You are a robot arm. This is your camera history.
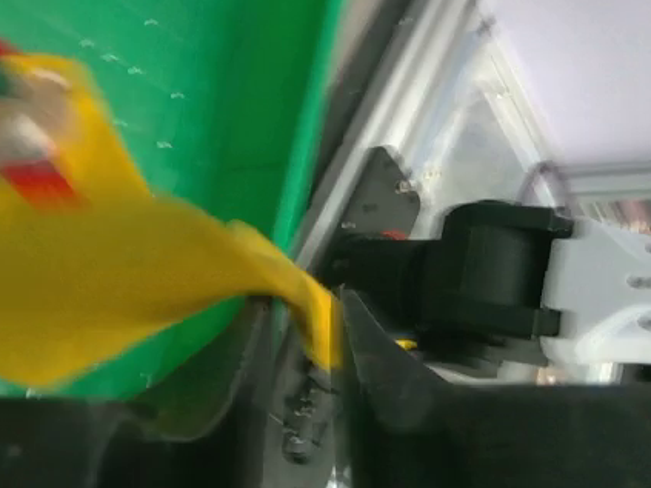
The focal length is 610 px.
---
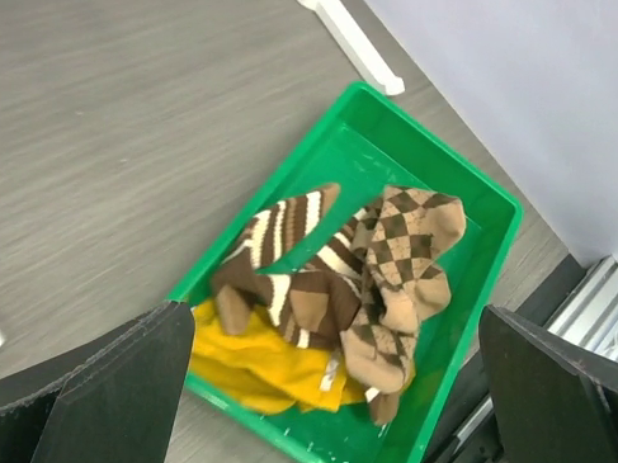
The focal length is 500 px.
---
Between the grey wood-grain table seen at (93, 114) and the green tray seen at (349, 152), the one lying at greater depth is the green tray.
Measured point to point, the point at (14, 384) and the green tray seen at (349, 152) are 52.4 cm apart.
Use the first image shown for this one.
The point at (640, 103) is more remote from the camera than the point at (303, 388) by 22.5 cm.
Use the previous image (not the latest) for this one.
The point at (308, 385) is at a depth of 36.2 cm.
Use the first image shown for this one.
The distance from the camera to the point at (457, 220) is 31.1 cm.
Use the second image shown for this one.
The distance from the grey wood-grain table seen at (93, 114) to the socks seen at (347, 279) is 29.7 cm.
